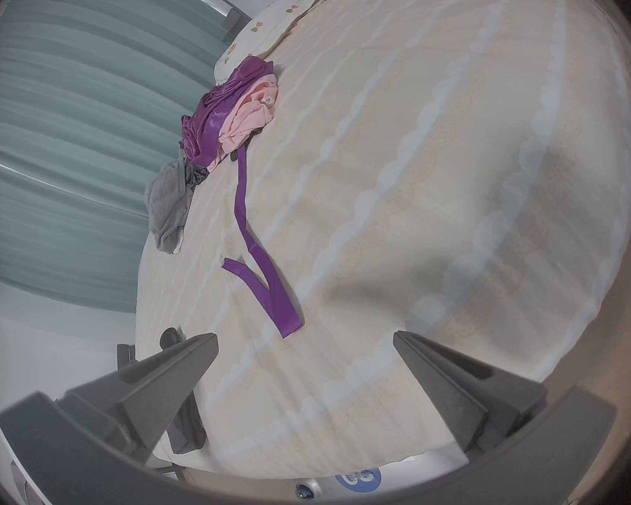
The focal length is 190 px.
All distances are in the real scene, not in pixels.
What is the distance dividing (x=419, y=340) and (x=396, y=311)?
3.3cm

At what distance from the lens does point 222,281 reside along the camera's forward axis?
0.244 m

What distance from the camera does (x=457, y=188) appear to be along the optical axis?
98 millimetres

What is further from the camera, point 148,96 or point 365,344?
point 148,96

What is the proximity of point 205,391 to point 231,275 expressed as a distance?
0.192 metres

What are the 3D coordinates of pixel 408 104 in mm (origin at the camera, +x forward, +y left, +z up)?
(124, -78, 118)

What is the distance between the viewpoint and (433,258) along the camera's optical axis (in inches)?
4.04

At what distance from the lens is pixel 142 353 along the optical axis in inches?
25.06

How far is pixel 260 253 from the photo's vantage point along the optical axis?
7.87 inches

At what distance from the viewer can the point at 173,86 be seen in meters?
0.837

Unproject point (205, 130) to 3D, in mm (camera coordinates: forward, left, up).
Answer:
(303, 215, 239)

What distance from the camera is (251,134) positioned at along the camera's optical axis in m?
0.297

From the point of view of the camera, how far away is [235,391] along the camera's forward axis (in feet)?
0.608

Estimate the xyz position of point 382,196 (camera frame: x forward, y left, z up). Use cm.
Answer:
(12.9, -4.7, 3.9)

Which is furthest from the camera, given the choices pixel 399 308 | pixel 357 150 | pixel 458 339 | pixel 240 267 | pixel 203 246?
pixel 203 246

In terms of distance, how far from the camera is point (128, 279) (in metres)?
1.613

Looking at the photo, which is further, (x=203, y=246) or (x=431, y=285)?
(x=203, y=246)

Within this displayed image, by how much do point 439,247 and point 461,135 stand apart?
7.8 cm

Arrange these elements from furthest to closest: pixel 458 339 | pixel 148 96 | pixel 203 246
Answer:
pixel 148 96
pixel 203 246
pixel 458 339

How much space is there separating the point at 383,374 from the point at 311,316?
0.216ft

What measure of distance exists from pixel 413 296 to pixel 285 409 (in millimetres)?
141

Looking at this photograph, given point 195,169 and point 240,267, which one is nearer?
point 240,267

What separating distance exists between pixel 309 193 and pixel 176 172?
460 mm
